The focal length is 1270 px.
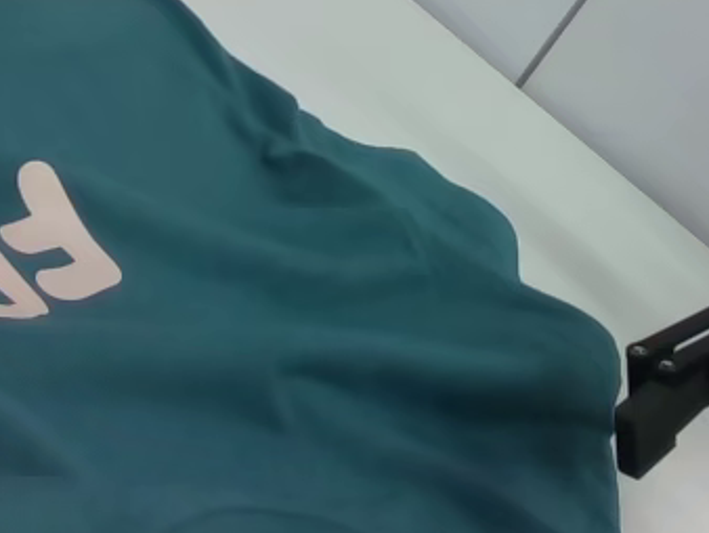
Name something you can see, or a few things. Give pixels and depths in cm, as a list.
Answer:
- shirt (34, 468): 30.9 cm

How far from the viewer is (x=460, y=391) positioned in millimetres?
435

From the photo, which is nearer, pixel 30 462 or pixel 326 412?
pixel 30 462

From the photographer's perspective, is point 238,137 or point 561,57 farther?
point 561,57

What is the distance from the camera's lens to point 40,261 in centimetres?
37.6

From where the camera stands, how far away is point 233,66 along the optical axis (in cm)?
55.5

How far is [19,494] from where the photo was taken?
0.300 m

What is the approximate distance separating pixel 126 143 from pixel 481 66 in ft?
1.400

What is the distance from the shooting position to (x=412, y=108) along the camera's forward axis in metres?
0.686

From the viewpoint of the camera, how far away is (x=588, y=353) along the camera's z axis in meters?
0.479

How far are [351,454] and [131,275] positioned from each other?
0.284ft

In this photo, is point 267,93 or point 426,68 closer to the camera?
point 267,93

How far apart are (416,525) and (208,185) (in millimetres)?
157

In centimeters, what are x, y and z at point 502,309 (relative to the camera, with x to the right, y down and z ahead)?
(5.6, 1.6, 48.9)

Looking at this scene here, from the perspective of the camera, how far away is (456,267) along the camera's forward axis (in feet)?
1.662

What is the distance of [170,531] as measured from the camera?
0.316 m

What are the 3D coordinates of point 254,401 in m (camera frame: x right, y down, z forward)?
(-0.029, 0.039, 0.378)

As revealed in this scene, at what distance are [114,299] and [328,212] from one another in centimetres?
13.2
